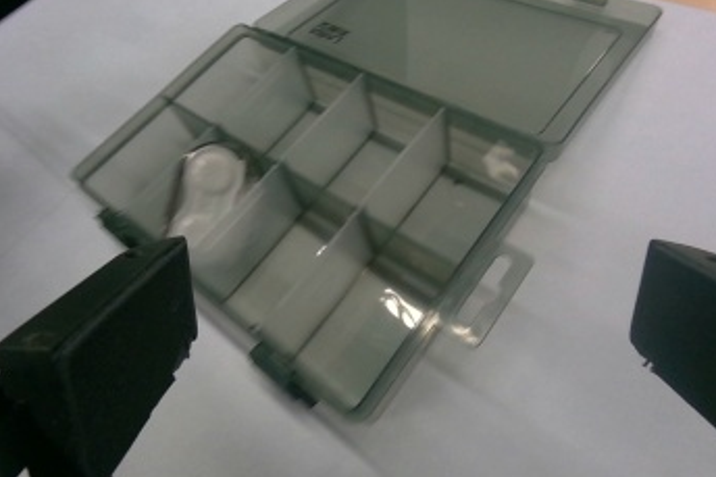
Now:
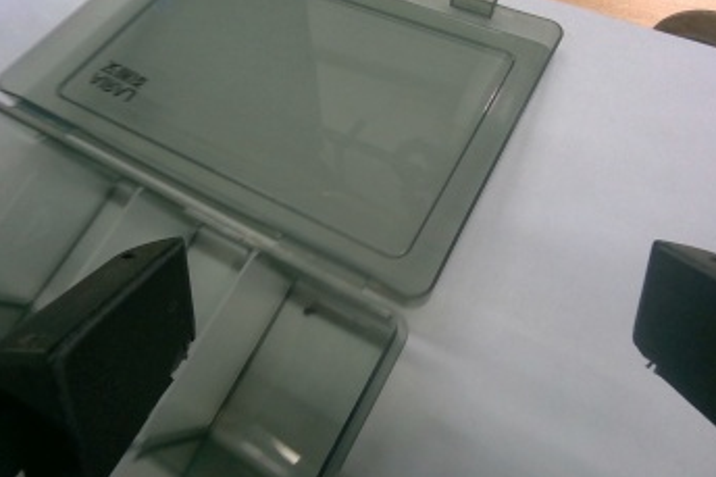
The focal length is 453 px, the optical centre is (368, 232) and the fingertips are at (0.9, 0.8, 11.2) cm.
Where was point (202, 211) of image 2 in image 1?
[385, 107]
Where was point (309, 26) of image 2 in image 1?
[463, 9]
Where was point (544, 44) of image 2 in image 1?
[643, 24]
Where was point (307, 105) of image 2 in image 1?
[459, 54]
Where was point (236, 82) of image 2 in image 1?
[411, 37]
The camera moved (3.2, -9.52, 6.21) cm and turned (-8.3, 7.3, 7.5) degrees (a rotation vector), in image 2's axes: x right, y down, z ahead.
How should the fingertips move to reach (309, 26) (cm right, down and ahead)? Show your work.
In image 1: (463, 9)
Lens distortion: small
With the camera's turn undone = (463, 9) rotated by (8.3, -7.3, -7.5) degrees = (373, -83)
Parallax in y = -83 - 26 = -109 px
Pixels from centre = -83 - 232 = -315 px
Depth = (focal length * move down - pixels from centre * move ahead) / parallax = (453 * (-9.52) - (-315) * 6.21) / (-109) = (-4312.56 - (-1956.15)) / (-109) = -2356.41 / (-109) = 21.6 cm
Right of the camera = (x - centre x) * depth / focal length = (309 - 368) * 21.6 / 453 = -2.8 cm
Down from the camera = (y - centre y) * depth / focal length = (26 - 232) * 21.6 / 453 = -9.8 cm
Offset = (right, down, depth) - fingertips = (-2.8, -9.8, 21.6) - (0.9, 0.8, 11.2) = (-3.7, -10.6, 10.4) cm
Between the fingers? no
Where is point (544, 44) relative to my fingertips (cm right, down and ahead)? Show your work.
In image 1: (643, 24)
Lens distortion: small
With the camera's turn undone = (643, 24) rotated by (8.3, -7.3, -7.5) degrees = (555, -77)
Parallax in y = -77 - 44 = -121 px
Pixels from centre = -77 - 232 = -309 px
Depth = (focal length * move down - pixels from centre * move ahead) / parallax = (453 * (-9.52) - (-309) * 6.21) / (-121) = (-4312.56 - (-1918.89)) / (-121) = -2393.67 / (-121) = 19.8 cm
Right of the camera = (x - centre x) * depth / focal length = (544 - 368) * 19.8 / 453 = 7.7 cm
Down from the camera = (y - centre y) * depth / focal length = (44 - 232) * 19.8 / 453 = -8.2 cm
Offset = (right, down, depth) - fingertips = (7.7, -8.2, 19.8) - (0.9, 0.8, 11.2) = (6.8, -9.0, 8.6) cm
Between the fingers? no
